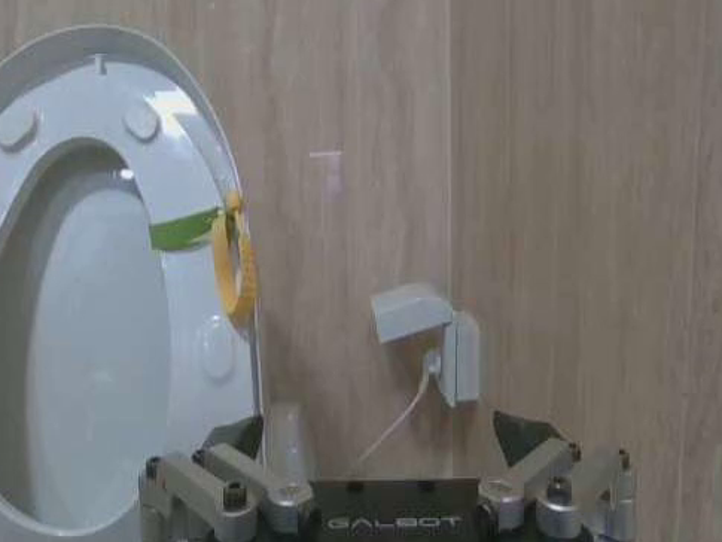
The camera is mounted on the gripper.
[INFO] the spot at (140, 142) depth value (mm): 499
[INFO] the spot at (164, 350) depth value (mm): 527
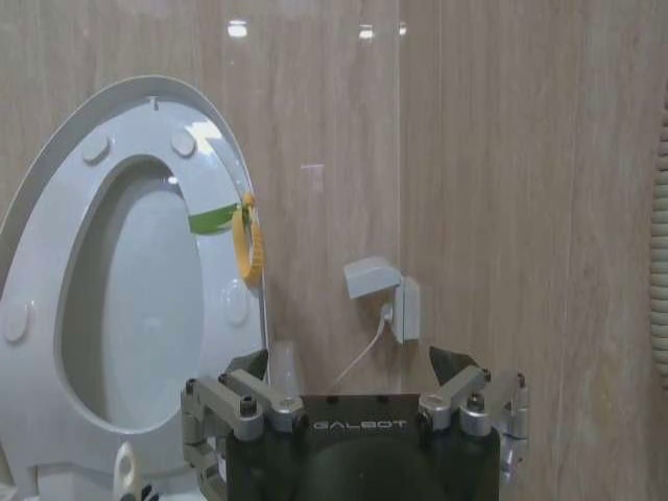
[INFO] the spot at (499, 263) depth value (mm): 423
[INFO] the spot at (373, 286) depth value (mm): 638
